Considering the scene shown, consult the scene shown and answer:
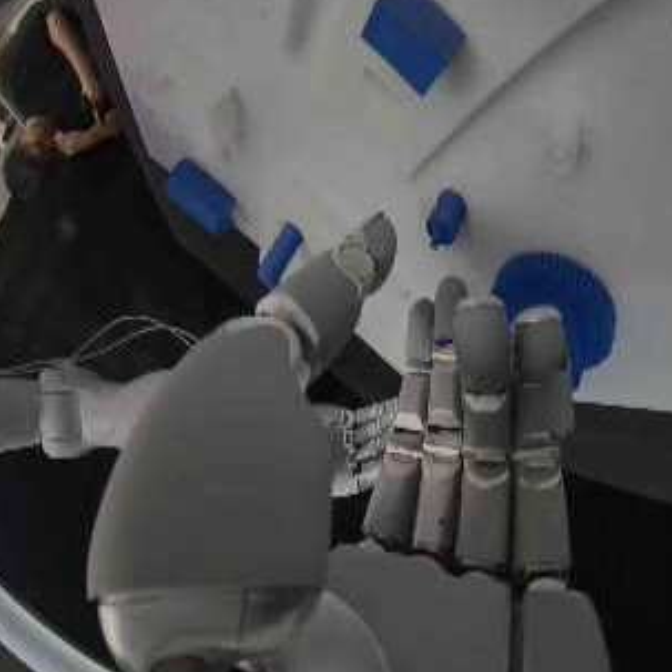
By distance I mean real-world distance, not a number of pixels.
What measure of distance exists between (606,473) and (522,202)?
261 mm

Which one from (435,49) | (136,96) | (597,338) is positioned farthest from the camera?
(136,96)

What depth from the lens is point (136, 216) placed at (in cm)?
103.5

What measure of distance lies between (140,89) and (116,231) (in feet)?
3.745

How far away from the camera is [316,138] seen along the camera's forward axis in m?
0.137

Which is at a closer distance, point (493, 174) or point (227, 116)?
point (493, 174)

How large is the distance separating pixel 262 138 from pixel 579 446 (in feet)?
1.024

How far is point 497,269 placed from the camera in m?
0.133

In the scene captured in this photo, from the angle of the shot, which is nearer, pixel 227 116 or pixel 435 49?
pixel 435 49

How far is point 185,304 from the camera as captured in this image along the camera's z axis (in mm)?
1045

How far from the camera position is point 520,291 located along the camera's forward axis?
0.117 metres

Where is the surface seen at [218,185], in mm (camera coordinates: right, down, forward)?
(-101, -105, 239)

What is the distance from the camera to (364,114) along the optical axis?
109mm

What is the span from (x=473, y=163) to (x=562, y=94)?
41 millimetres

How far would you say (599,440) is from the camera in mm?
175

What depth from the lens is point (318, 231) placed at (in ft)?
0.677

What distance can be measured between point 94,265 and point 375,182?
1265 millimetres

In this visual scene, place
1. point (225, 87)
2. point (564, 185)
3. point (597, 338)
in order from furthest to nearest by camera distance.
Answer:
point (225, 87) > point (597, 338) > point (564, 185)

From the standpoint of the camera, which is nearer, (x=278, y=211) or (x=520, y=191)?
(x=520, y=191)

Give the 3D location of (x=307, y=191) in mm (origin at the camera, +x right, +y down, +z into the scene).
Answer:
(-18, -71, 178)

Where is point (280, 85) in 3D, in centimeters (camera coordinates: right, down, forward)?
(-2.6, -9.3, 12.1)

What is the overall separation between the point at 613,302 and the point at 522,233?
48 millimetres

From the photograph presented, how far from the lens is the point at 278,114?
0.137 metres
